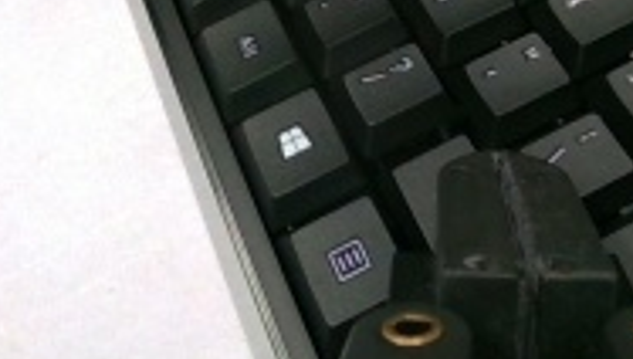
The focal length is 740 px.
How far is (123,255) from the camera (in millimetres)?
149

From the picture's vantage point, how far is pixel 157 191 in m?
0.154

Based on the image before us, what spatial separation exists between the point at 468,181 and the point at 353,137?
0.046m

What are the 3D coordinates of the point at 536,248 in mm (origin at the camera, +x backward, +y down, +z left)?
(-72, 7, -22)

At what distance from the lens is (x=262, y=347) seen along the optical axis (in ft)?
0.434

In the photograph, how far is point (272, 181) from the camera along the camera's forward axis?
126 millimetres

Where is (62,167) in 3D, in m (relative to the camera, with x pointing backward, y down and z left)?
(-0.163, -0.003, 0.052)

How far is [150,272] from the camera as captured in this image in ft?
0.476

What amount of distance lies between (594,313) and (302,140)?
0.068 metres

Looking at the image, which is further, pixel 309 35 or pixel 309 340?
pixel 309 35

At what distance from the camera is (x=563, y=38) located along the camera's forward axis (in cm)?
12.3

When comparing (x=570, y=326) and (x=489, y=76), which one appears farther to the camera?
(x=489, y=76)

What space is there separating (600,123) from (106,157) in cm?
10.1

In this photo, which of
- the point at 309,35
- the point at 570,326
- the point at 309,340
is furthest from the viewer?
the point at 309,35

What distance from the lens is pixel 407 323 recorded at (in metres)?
0.070

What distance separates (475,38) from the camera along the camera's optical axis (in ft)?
0.419

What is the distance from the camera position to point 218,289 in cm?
14.0

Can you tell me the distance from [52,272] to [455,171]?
94mm

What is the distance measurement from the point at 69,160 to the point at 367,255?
78 mm

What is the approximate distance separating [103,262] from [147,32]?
56mm

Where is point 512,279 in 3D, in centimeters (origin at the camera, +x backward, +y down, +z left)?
(-6.9, 1.0, -1.9)

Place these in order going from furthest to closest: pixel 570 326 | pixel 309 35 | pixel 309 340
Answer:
1. pixel 309 35
2. pixel 309 340
3. pixel 570 326
